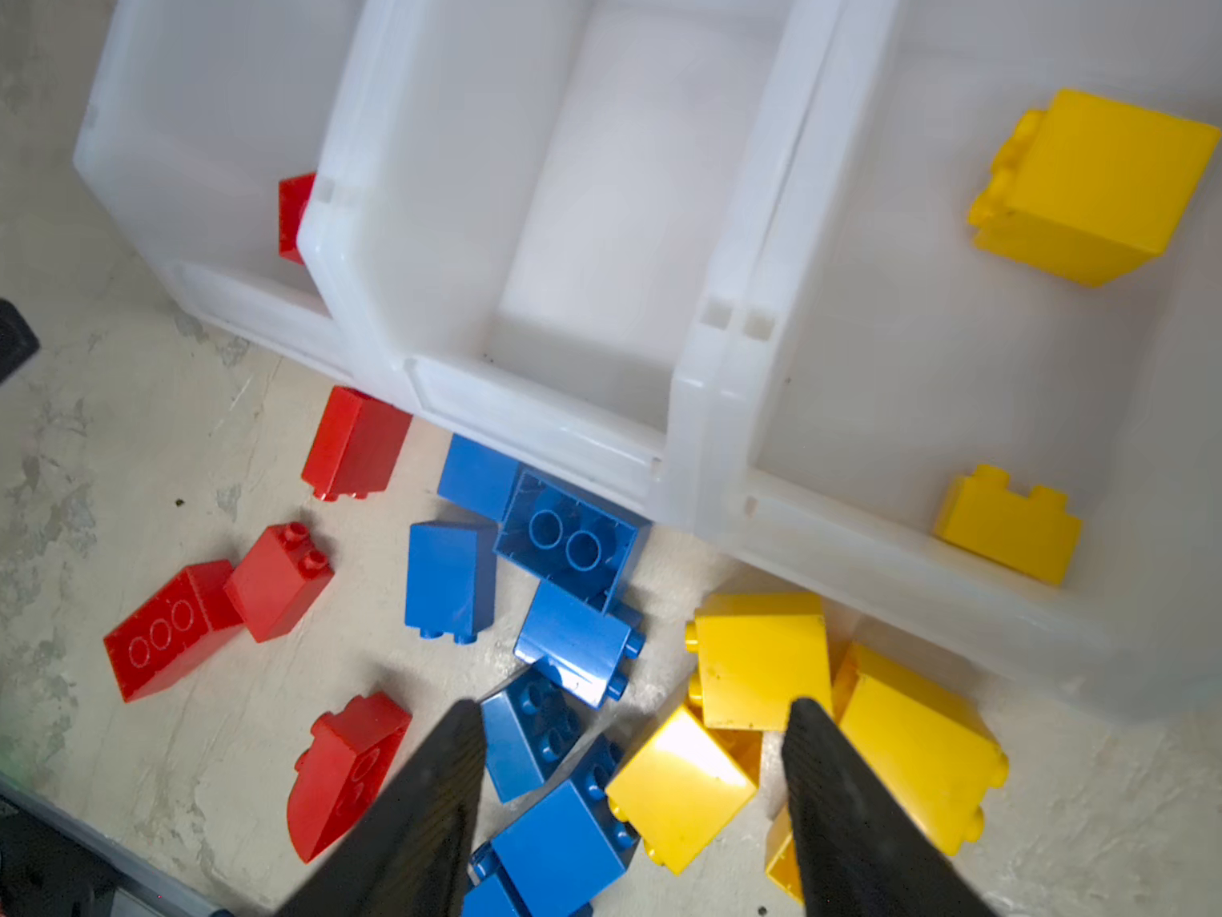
For someone standing in front of the camera and facing it, is the yellow block at (x=1079, y=207) to their right or left?
Answer: Left
Counting the blue brick at (x=448, y=601) and the yellow block at (x=1079, y=207), how many lie further left in the image than the yellow block at (x=1079, y=207): one or none?
Answer: One
Trimming the image from the top edge downward, which of the blue brick at (x=448, y=601) or the yellow block at (x=1079, y=207) stays visible longer?
Answer: The blue brick
If objects were handed over in order from the top of the image to the bottom, which of the red lego at (x=342, y=768) or the blue brick at (x=448, y=601) would be handed over last?
Answer: The red lego
Is the claim 'the yellow block at (x=1079, y=207) is nearer the camera than the blue brick at (x=448, y=601)' true?
Answer: Yes
